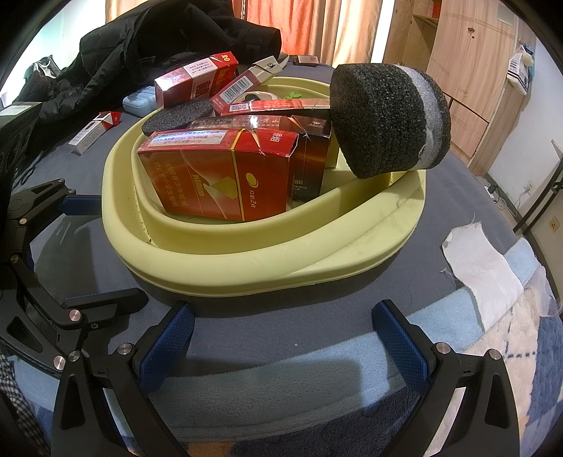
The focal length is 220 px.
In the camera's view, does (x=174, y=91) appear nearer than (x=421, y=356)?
No

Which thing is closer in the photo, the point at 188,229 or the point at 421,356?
the point at 421,356

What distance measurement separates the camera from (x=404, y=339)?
79mm

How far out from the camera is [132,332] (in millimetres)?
102

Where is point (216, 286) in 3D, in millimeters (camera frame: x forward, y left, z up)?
(80, 24, -18)

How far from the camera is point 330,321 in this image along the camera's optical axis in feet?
0.378

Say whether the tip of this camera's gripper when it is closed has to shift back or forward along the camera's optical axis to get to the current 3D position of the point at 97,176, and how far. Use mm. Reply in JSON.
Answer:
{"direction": "forward", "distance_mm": 56}

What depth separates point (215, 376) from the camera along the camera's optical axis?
9.3cm

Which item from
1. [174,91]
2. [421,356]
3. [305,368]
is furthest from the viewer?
[174,91]

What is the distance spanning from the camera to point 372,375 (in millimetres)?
91

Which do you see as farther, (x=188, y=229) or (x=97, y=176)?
(x=97, y=176)

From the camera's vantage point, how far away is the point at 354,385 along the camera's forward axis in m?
0.089

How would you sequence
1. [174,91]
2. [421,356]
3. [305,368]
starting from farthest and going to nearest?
[174,91] → [305,368] → [421,356]

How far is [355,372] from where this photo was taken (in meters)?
0.094

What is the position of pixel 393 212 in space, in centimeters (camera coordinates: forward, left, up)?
(9.7, -5.5, 1.4)

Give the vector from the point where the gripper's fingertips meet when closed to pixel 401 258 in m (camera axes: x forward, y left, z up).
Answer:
(0.011, -0.086, 0.024)

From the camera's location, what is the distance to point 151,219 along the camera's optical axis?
11.3 cm

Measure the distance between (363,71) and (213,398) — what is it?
16.9 centimetres

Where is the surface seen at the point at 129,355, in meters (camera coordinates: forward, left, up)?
(0.060, 0.058, -0.044)

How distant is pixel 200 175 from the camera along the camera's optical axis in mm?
115

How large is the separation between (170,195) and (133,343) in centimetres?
9.8

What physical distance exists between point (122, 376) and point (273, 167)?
0.352 ft

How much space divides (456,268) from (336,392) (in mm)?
130

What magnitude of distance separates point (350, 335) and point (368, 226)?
0.205ft

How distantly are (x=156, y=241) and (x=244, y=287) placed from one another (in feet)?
0.242

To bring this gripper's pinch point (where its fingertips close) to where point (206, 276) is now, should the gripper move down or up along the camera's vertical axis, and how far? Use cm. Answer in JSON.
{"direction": "up", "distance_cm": 2.3}

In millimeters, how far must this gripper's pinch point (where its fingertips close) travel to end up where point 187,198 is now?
89
